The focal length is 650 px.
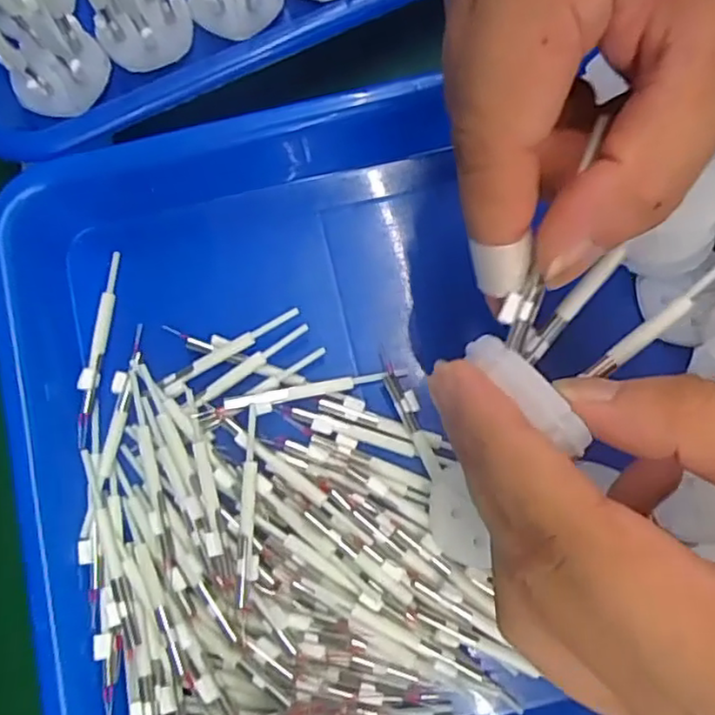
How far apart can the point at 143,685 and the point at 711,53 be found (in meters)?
0.240

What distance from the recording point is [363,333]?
0.823ft

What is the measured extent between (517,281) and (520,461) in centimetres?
5.0

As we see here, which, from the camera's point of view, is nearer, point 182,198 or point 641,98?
point 641,98

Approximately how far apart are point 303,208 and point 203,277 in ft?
0.161

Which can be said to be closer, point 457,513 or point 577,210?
point 577,210

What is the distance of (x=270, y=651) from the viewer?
8.34 inches

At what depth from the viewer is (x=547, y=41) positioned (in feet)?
0.436

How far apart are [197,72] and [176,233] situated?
61 millimetres

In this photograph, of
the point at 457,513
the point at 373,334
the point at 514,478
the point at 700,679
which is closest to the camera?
the point at 700,679

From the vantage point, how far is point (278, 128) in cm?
24.1

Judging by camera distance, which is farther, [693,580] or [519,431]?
[519,431]

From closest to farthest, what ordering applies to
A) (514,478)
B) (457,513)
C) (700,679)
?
(700,679)
(514,478)
(457,513)

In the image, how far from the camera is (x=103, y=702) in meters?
0.213

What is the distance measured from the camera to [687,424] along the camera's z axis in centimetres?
14.2

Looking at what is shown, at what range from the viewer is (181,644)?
0.696 feet

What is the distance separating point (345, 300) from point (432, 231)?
4.5cm

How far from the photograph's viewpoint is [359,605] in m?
0.213

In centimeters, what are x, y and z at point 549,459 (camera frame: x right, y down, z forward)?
(4.0, 2.1, 13.5)

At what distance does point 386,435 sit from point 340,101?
12.5cm

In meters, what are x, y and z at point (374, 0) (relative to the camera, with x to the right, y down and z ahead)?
(0.006, -0.136, 0.247)

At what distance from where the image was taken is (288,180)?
0.854ft

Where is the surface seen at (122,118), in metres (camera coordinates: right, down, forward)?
(-0.088, -0.089, 0.241)
